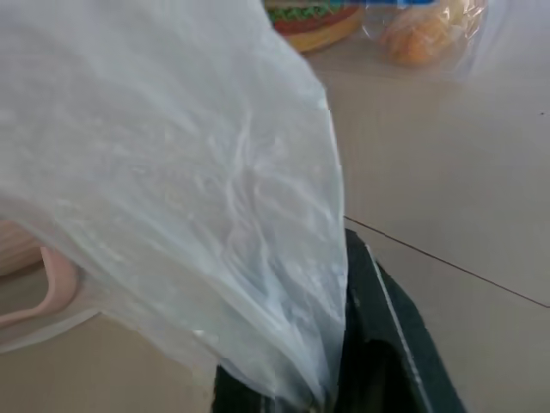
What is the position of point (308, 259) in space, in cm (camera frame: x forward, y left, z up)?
(6.6, -0.7, -1.0)

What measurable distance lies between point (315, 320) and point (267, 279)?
0.039 ft

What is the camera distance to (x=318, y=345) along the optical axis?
6.2 cm

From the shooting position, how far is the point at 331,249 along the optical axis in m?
0.069

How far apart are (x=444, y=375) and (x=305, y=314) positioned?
0.082ft

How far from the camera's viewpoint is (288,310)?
62 millimetres

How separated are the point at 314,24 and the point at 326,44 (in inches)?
0.81

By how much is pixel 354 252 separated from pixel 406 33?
20.5 centimetres

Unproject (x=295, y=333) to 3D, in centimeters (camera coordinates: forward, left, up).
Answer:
(6.1, -0.4, -2.3)

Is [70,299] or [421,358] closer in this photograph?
[421,358]

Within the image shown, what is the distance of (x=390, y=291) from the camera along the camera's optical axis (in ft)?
0.219

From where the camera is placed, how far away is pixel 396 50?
0.235 metres

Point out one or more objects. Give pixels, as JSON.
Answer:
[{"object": "film", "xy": [214, 190]}]

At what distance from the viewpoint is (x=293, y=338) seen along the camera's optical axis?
0.199 feet

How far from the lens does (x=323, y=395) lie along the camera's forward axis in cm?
6.1

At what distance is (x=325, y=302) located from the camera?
6.4 centimetres
